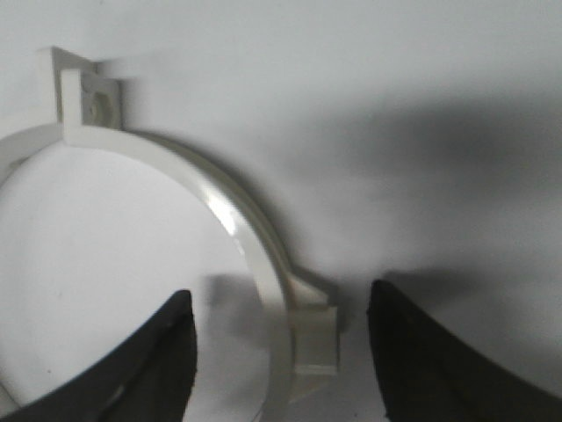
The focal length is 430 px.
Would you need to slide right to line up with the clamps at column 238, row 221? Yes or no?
No
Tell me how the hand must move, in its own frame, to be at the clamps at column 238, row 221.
Left: 1.4 cm / up: 2.5 cm / forward: 0.8 cm
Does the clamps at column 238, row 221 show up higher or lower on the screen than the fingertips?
Higher
